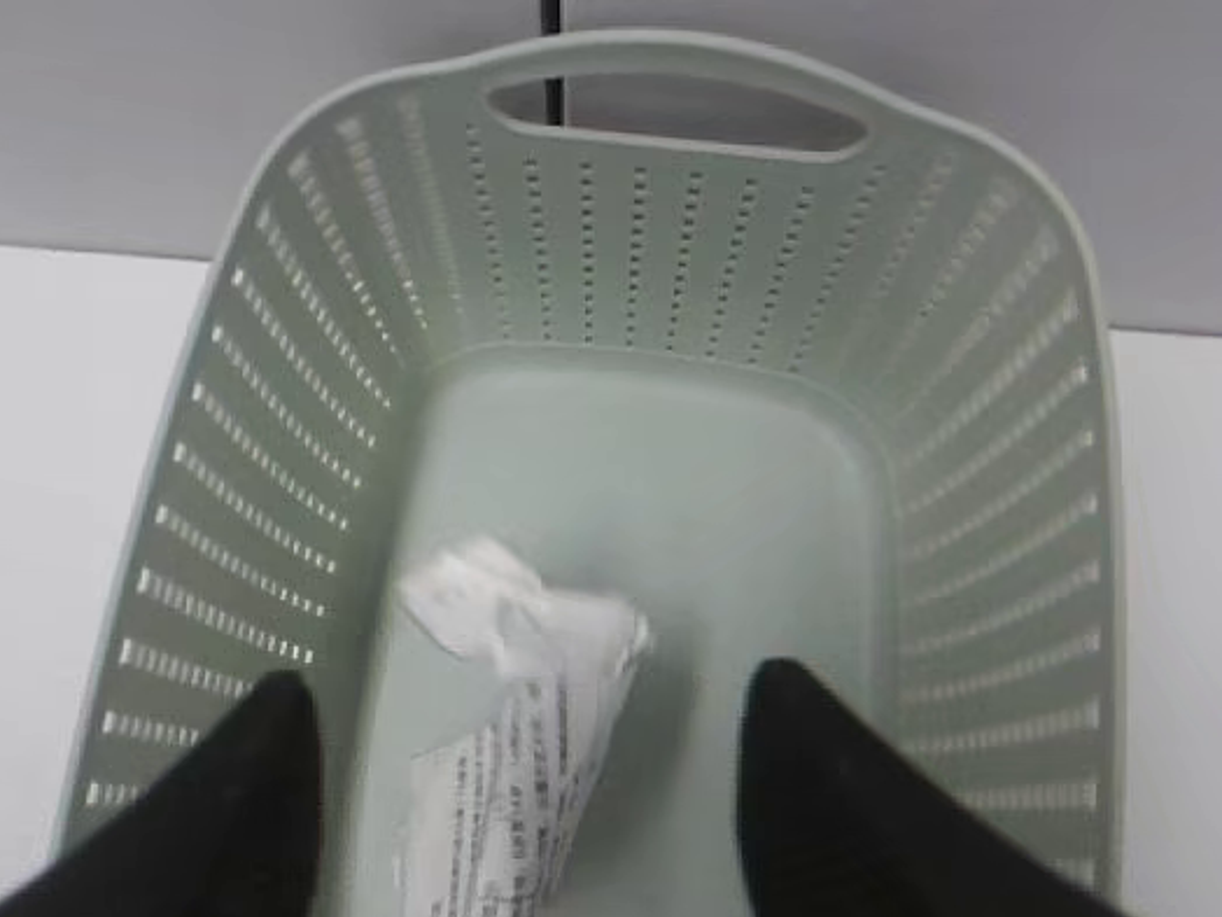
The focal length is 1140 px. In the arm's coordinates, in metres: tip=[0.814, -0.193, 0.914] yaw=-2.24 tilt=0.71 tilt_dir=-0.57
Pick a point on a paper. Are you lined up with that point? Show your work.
Paper: at (502, 794)
Spot straight below the gripper: (576, 803)
Offset right in the image ≈ -0.016 m
Offset up in the image ≈ 0.003 m
Image right, in the arm's axes = (cos(yaw), sin(yaw)) = (cos(-2.24), sin(-2.24)) = (-0.620, -0.784)
Image up, in the arm's axes = (-sin(yaw), cos(yaw)) = (0.784, -0.620)
Move = offset right × image right + offset up × image up = -0.016 × (-0.620, -0.784) + 0.003 × (0.784, -0.620) = (0.012, 0.011) m
Goal = tip + move = (0.814, -0.193) + (0.012, 0.011) = (0.826, -0.182) m
Distance to move = √(0.012² + 0.011²) = 0.016 m
Lined up (within 0.02 m)? 0.016 < 0.02, so yes
